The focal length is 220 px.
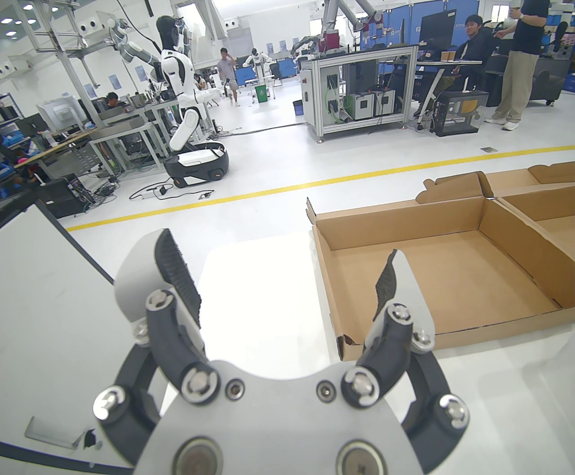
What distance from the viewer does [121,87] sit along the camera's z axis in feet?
16.240

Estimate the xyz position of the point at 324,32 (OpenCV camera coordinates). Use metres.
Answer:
(0.540, -2.586, 2.526)

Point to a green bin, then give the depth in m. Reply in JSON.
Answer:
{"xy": [260, 93], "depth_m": 6.709}

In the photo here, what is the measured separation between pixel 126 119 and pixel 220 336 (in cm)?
422.3

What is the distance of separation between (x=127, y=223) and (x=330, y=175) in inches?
84.96

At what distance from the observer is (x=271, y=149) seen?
10.081 feet

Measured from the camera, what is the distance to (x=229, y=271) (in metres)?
0.430

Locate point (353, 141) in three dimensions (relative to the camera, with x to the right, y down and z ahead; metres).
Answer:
(0.947, -1.276, 2.750)

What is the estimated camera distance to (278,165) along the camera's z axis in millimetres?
2603

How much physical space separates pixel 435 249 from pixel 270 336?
324 millimetres

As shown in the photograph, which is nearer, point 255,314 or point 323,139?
point 255,314

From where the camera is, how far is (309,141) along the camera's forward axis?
10.008 ft

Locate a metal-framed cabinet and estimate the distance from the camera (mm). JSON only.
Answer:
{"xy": [312, 98], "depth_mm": 2743}

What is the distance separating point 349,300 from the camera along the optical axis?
1.092 feet

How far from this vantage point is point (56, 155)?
2.678 m

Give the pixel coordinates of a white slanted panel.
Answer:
(41, 293)

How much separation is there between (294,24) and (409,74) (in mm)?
4577

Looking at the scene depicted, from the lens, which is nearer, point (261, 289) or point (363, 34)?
point (261, 289)

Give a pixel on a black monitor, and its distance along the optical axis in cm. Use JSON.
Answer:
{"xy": [438, 27], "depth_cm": 217.0}

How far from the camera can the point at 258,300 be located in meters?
0.371

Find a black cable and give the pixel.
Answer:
(133, 195)

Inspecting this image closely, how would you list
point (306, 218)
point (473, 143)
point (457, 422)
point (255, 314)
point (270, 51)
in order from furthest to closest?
point (270, 51) → point (473, 143) → point (306, 218) → point (255, 314) → point (457, 422)
